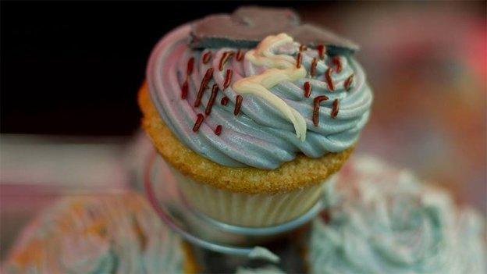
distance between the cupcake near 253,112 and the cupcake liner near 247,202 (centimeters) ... 3.6
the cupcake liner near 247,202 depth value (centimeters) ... 23.9
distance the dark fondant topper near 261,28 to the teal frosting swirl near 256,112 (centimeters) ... 4.1
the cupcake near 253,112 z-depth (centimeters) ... 21.7
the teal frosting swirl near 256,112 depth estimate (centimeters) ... 21.8
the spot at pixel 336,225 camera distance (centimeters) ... 27.5
